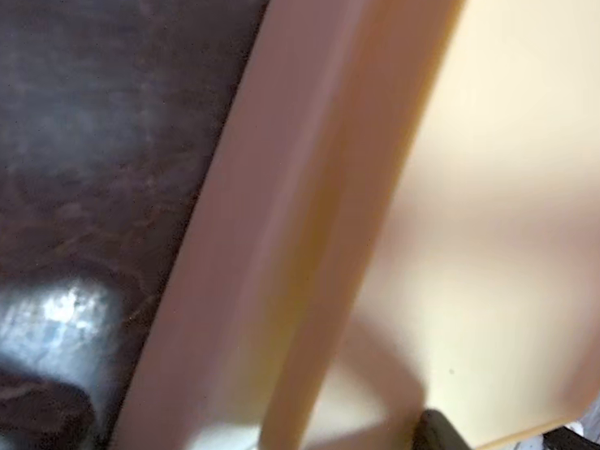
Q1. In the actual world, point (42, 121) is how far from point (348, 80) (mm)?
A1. 43 mm

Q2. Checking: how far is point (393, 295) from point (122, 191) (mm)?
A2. 45 mm

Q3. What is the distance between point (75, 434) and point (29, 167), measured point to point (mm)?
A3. 42 mm

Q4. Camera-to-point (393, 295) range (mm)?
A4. 89 mm

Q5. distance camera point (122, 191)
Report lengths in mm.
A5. 84 mm

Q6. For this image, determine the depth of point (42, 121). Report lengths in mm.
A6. 72 mm

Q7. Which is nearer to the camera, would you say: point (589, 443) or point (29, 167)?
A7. Point (29, 167)

